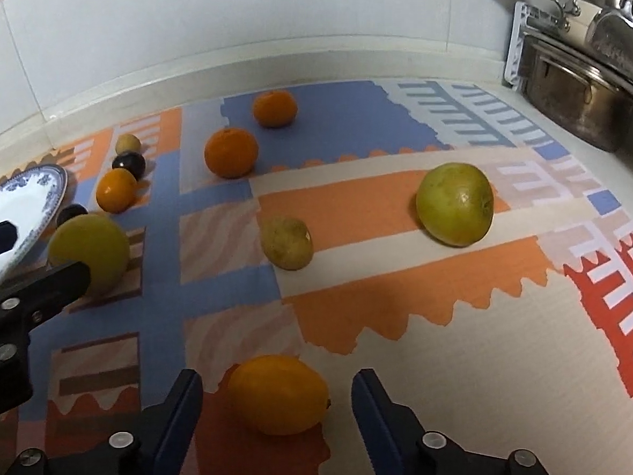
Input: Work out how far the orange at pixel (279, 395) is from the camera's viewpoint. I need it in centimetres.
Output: 11.5
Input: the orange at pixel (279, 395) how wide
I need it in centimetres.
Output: 3.9
